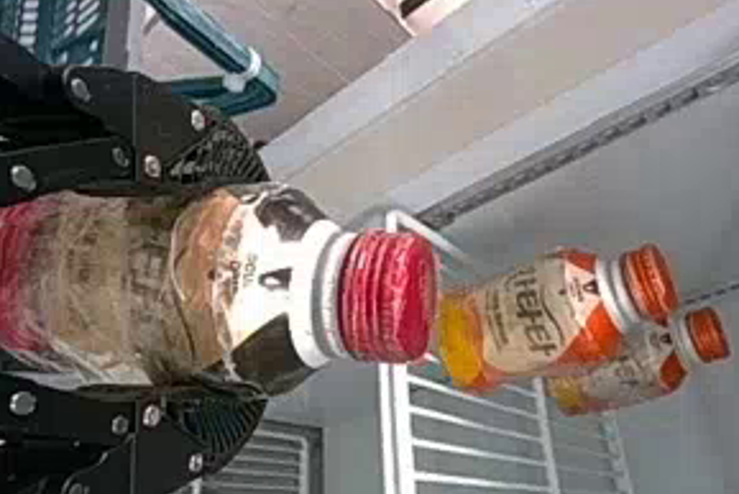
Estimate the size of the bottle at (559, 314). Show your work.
Actual span ≈ 13.1 cm
Edges: (440, 354), (671, 277)
Span in pixels = √((671 − 440)² + (354 − 277)²) = 243 px
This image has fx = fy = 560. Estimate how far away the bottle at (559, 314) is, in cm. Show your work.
Distance = focal length × actual span ÷ span in pixels = 560 × 13.1 ÷ 243 = 30.2 cm
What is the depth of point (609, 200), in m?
0.371
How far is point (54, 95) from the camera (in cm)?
11.0
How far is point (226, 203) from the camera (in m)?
0.150
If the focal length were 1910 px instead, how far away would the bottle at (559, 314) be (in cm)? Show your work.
Distance = focal length × actual span ÷ span in pixels = 1910 × 13.1 ÷ 243 = 103.0 cm
